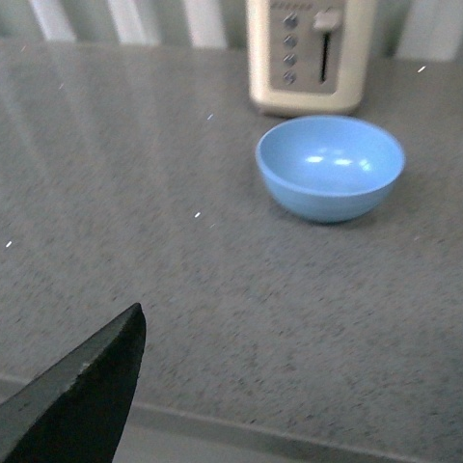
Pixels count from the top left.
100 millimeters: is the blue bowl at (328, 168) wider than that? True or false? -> true
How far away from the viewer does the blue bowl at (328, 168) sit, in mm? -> About 414 millimeters from the camera.
